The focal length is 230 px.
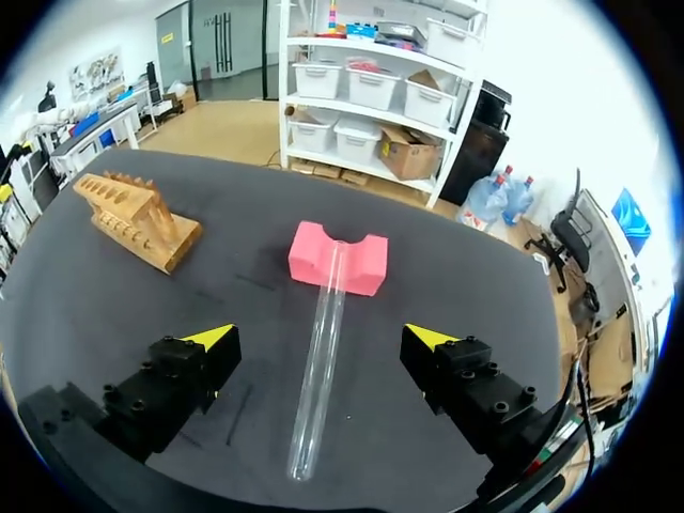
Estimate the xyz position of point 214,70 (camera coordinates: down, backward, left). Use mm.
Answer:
(-2949, -2477, 1868)

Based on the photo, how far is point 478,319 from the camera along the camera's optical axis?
0.661 feet

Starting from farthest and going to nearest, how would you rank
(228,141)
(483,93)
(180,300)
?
(228,141) → (483,93) → (180,300)

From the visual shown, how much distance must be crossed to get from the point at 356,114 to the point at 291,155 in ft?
1.889

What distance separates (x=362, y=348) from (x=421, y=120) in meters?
1.317

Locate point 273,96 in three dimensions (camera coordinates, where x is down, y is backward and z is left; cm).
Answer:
(-230.7, -278.6, 82.9)

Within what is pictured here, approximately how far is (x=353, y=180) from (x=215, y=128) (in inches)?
73.80

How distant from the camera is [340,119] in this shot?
1411mm

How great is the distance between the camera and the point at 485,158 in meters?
1.183

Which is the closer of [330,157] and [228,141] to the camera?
[330,157]

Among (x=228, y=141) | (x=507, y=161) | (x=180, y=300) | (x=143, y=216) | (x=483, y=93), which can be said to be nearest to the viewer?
(x=143, y=216)

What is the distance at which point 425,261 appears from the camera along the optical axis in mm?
244

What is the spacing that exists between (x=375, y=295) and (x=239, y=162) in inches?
11.56

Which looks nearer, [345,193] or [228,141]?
[345,193]

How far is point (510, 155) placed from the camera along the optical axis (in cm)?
129.4

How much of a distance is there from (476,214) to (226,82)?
12.746 feet

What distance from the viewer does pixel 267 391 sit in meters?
0.148

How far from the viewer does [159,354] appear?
0.053 m

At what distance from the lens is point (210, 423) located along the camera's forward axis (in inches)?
4.77

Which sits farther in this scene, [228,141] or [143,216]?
[228,141]

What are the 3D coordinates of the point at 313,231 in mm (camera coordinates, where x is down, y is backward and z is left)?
(-16, -201, 13)

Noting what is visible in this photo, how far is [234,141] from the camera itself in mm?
1955

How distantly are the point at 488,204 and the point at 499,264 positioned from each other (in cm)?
115.2
